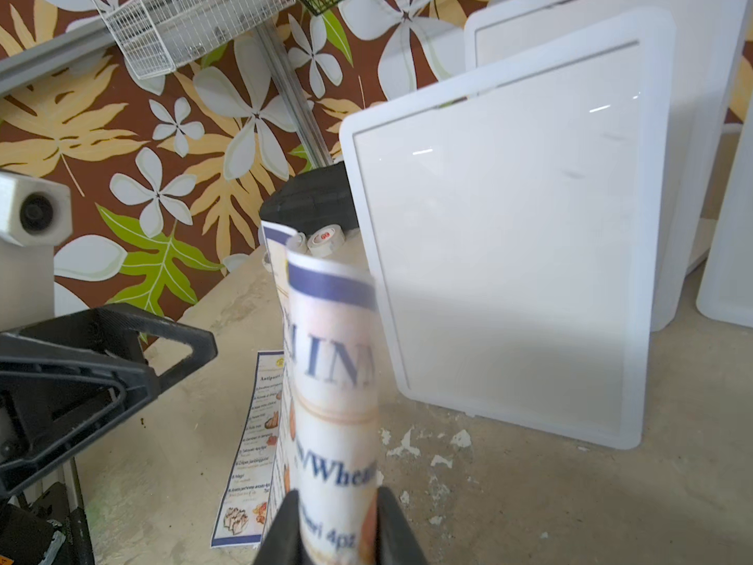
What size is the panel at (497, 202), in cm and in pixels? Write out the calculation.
Actual span ≈ 22.0 cm
Opposite edges: (479, 415), (510, 57)
Apparent span = sqrt((510 - 479)^2 + (415 - 57)^2) = 359 px
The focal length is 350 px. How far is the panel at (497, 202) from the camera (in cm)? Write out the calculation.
Depth = focal length * actual span / apparent span = 350 * 22.0 / 359 = 21.4 cm
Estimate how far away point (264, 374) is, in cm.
43.7
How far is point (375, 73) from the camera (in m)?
0.649
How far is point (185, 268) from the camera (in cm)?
72.1
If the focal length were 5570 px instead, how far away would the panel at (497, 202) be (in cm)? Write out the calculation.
Depth = focal length * actual span / apparent span = 5570 * 22.0 / 359 = 341.3 cm
